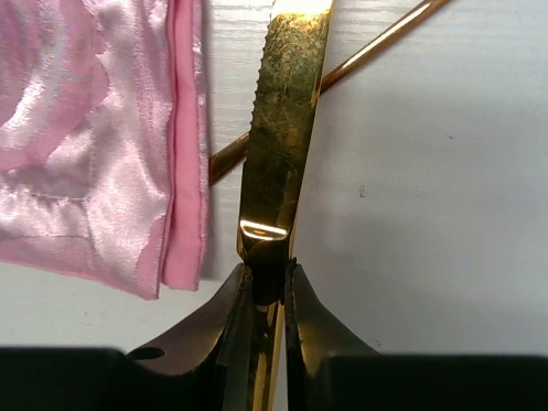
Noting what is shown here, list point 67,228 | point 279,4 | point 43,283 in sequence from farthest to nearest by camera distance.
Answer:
point 43,283 > point 67,228 > point 279,4

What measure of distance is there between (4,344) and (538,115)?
0.256 metres

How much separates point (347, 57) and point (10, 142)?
0.128 metres

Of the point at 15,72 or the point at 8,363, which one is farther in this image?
the point at 15,72

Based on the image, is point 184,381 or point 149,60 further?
point 149,60

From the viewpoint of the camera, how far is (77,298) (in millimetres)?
194

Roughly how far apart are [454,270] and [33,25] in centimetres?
17.3

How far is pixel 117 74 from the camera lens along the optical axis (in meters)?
0.152

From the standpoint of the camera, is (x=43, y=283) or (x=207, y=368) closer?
(x=207, y=368)

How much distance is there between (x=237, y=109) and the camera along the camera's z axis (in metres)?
0.156

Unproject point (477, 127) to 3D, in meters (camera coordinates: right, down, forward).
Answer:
(0.069, -0.027, 0.145)

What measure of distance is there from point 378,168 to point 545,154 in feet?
0.185

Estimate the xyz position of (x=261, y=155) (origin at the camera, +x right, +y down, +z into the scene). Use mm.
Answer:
(-3, -14, 128)

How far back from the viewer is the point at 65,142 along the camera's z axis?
0.162 meters

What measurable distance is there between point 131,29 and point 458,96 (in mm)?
111

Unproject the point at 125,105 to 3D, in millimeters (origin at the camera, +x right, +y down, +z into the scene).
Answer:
(-52, -35, 155)

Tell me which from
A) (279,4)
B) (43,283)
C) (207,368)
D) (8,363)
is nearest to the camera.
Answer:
(8,363)

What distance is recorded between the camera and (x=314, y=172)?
0.159 m

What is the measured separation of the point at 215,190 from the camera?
0.542 feet

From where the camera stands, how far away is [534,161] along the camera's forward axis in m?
0.145

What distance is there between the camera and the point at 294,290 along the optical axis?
4.50 inches

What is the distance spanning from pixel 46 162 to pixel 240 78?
0.080 m

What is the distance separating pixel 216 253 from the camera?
0.574 ft
